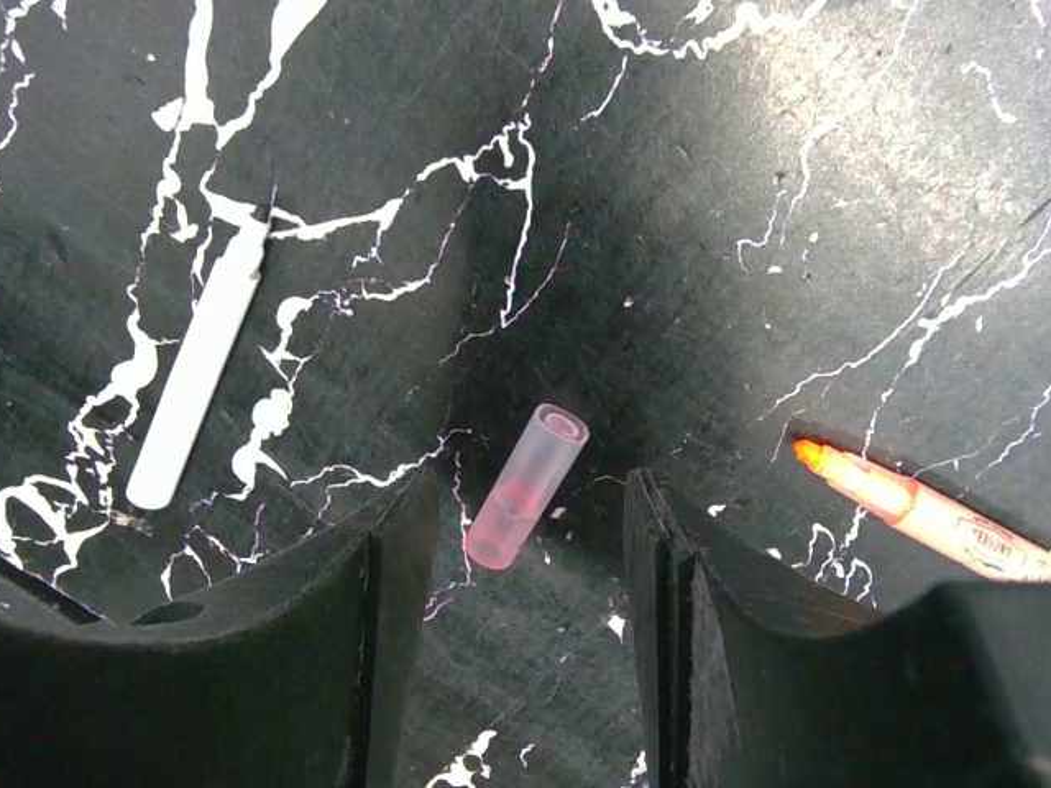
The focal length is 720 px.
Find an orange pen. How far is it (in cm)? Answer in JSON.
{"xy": [940, 522], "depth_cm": 14.5}
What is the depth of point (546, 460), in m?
0.150
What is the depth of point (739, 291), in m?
0.141
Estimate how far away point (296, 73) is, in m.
0.136
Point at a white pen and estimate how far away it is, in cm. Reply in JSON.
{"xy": [197, 365], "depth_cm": 15.8}
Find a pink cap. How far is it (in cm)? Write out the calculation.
Position in the image: (526, 488)
Opposite edges: (477, 564), (568, 412)
Apparent size = √((568 - 477)² + (564 - 412)²) = 177 px
Actual size ≈ 4.0 cm
Distance from the camera = focal length × actual size / apparent size = 720 × 4.0 / 177 = 16.3 cm
